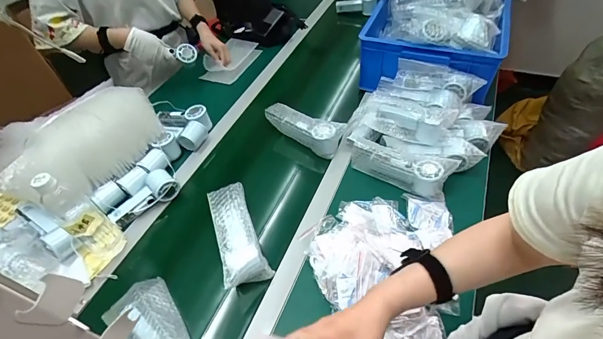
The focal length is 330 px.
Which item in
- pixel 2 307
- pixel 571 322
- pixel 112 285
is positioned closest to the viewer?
pixel 2 307

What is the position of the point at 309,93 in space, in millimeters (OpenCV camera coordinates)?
(40, -375, 1646)

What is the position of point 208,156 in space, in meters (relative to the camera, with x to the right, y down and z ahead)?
(-0.248, -0.036, 0.890)

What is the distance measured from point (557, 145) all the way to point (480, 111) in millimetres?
981

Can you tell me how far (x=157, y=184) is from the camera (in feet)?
2.423

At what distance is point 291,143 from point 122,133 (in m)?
0.404

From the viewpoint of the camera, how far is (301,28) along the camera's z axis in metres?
1.224

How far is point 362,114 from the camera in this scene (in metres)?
0.826

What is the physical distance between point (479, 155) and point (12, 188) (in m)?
0.908

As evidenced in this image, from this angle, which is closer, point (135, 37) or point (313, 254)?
point (313, 254)

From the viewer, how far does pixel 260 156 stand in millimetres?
1040

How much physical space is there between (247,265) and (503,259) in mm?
387

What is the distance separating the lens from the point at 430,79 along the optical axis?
803 mm

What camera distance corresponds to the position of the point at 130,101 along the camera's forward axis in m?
0.742

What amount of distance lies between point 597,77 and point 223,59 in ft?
4.631

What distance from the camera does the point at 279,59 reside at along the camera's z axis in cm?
112.6

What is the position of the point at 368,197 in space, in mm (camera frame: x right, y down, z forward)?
(154, 65, 761)

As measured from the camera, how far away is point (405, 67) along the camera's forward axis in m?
0.826

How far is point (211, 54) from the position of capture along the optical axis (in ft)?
3.507

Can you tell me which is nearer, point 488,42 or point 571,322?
point 571,322

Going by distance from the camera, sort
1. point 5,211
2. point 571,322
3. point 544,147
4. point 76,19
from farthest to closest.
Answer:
point 544,147 → point 76,19 → point 5,211 → point 571,322

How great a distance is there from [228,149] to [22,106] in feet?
4.150

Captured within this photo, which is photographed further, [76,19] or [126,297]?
[76,19]
